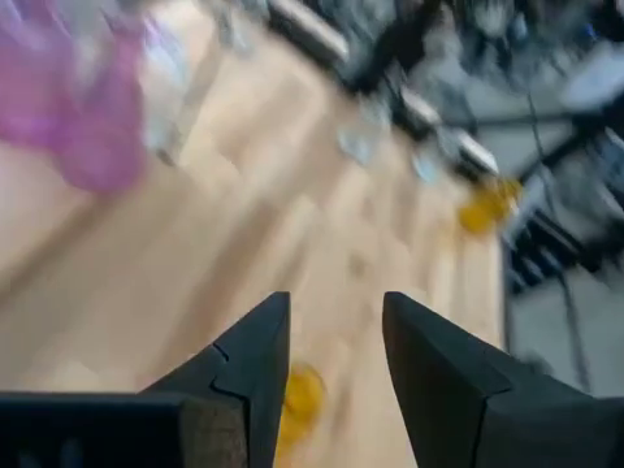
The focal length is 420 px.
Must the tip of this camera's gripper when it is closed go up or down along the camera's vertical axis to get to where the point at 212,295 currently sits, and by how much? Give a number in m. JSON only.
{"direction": "down", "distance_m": 0.040}

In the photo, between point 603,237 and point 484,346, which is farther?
point 603,237

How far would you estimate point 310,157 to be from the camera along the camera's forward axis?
2.031 feet

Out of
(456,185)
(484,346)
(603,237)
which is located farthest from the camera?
(603,237)

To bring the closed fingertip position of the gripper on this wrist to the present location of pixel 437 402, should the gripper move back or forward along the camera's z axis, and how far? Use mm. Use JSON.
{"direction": "back", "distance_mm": 35}

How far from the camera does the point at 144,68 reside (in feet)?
1.105

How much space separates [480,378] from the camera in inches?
2.51

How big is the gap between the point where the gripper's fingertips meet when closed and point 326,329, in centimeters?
35.7

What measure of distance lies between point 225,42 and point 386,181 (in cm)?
34.5

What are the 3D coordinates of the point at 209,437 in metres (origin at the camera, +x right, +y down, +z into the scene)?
(-0.010, 0.020, 0.040)

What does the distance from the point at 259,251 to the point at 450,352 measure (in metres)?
0.406

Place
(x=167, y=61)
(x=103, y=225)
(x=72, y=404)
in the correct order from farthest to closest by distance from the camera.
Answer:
(x=103, y=225) → (x=167, y=61) → (x=72, y=404)

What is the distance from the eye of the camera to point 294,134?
632mm

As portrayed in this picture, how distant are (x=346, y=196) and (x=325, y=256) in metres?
0.128

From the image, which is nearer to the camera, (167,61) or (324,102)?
(167,61)

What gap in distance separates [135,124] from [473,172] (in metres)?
0.707

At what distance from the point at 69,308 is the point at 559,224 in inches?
36.58

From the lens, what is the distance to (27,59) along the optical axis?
0.966 feet

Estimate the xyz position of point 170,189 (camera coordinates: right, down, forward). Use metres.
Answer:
(-0.154, -0.049, 0.455)

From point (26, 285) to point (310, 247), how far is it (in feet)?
0.963

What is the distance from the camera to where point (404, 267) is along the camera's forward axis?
1.930ft

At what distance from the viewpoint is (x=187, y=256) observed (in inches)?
16.46

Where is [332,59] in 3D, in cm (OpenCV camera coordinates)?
(3.8, -33.5, 80.8)

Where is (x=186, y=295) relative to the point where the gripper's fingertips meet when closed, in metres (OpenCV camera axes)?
(-0.126, 0.038, 0.284)

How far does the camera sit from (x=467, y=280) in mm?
650

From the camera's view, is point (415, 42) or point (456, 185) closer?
point (415, 42)

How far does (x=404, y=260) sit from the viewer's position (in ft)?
1.955
